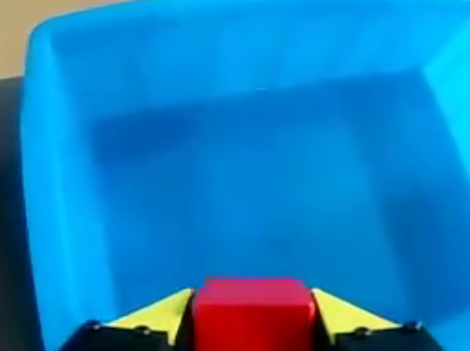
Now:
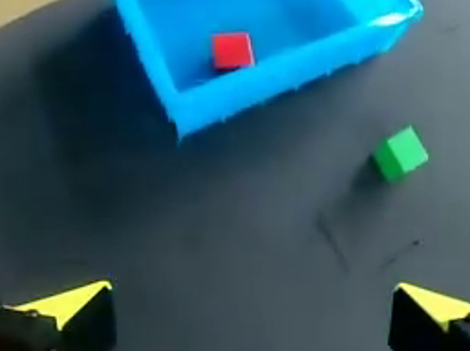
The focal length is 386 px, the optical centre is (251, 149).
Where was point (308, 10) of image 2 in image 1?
[420, 197]
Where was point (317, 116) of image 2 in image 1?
out of view
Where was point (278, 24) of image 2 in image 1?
[368, 225]
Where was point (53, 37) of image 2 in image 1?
out of view
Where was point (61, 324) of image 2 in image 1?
on the gripper
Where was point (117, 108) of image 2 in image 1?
hidden
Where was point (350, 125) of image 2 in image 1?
out of view
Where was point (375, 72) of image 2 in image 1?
out of view
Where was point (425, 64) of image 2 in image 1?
out of view
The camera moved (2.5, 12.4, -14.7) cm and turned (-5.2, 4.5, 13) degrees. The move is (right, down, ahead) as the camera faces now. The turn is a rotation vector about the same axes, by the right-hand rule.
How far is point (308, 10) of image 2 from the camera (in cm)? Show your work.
Same point in image 1: (420, 197)
Lens distortion: too large to triangulate
Estimated depth ≈ 35.3 cm
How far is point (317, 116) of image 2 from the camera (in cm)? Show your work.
Same point in image 1: out of view, so can't triangulate
Estimated depth ≈ 31.8 cm
